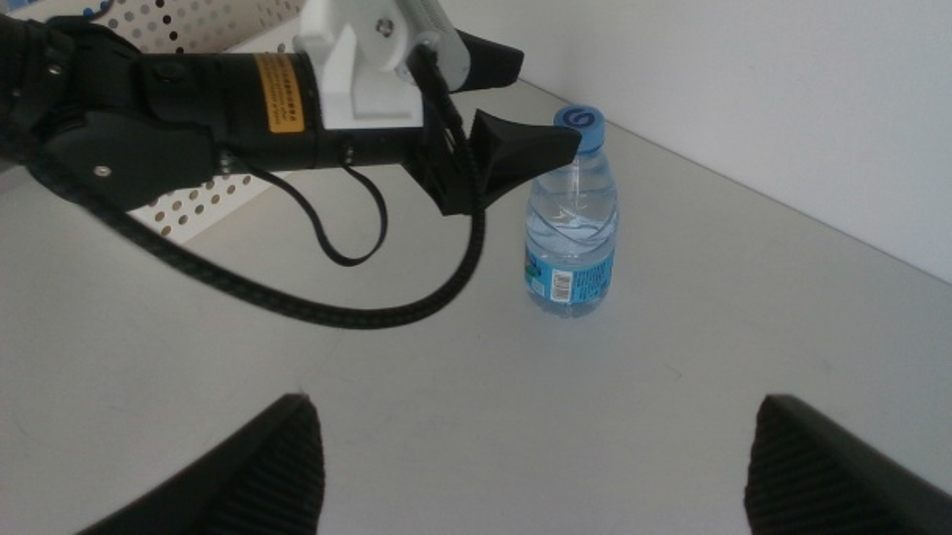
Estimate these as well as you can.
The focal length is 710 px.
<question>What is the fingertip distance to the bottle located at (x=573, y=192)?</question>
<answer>Approximately 33.7 centimetres</answer>
